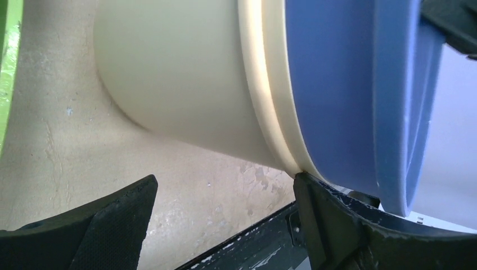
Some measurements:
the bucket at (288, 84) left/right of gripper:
Right
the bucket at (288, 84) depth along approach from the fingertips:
0.010 m
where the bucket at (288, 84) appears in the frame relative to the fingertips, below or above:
Above
